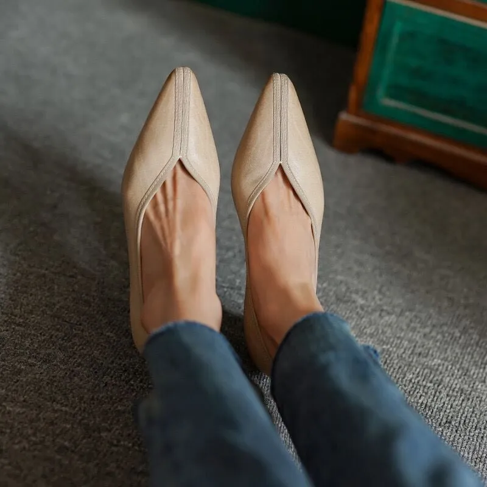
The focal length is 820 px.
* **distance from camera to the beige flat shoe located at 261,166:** 674 millimeters
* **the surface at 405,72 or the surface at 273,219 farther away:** the surface at 405,72
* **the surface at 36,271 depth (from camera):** 689 millimeters
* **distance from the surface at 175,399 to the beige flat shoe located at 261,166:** 242 millimeters
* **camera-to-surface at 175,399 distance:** 499 millimeters
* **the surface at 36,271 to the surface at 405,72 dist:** 387 millimeters
